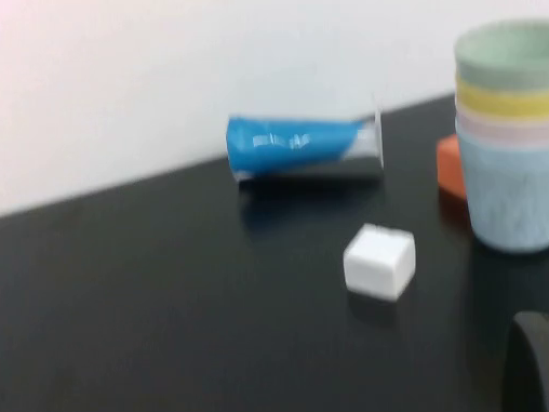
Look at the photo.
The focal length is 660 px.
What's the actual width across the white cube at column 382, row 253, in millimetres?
48 millimetres
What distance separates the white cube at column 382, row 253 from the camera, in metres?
0.418 metres
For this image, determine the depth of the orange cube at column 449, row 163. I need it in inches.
20.3 inches
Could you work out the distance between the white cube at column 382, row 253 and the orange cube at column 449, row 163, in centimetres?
13.1 centimetres
